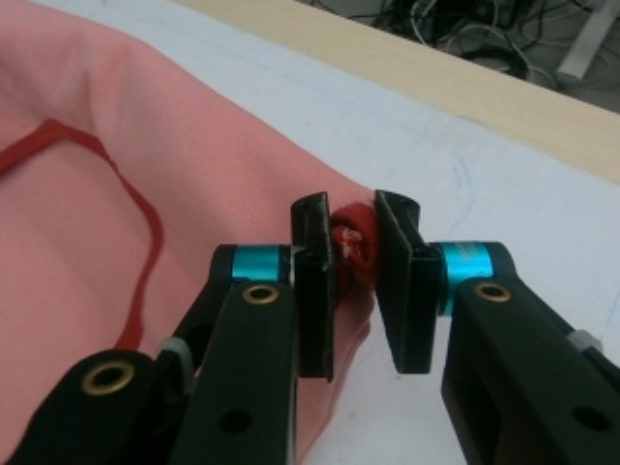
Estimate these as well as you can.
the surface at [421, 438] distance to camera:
15.3 cm
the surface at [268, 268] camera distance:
8.2 cm
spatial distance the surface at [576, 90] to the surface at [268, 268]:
143.9 cm
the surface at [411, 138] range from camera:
23.7 cm
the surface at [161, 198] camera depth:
16.7 cm
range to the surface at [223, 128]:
15.4 cm
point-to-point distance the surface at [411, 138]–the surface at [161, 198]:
14.1 cm
